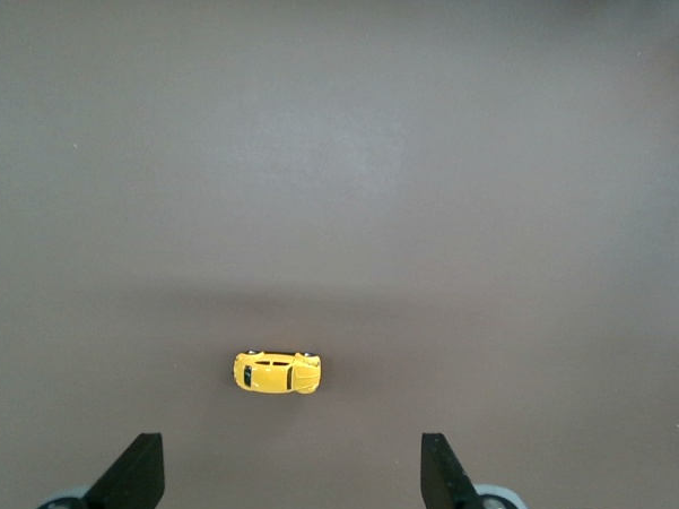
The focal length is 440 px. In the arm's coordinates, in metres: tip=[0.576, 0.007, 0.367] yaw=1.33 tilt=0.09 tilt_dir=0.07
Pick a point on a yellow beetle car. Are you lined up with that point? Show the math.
Yellow beetle car: at (261, 372)
Spot straight below the gripper: (303, 274)
Error right in the picture ≈ -0.052 m
Error up in the picture ≈ -0.108 m
Picture right, in the arm's axes = (cos(yaw), sin(yaw)) = (cos(1.33), sin(1.33)) = (0.238, 0.971)
Picture up, in the arm's axes = (-sin(yaw), cos(yaw)) = (-0.971, 0.238)
Move = error right × picture right + error up × picture up = -0.052 × (0.238, 0.971) + (-0.108) × (-0.971, 0.238) = (0.092, -0.076) m
New position = tip + move = (0.576, 0.007) + (0.092, -0.076) = (0.668, -0.069) m
Length of the move = √(0.092² + (-0.076)²) = 0.119 m
Lined up (within 0.02 m)? 0.119 ≥ 0.02, so no
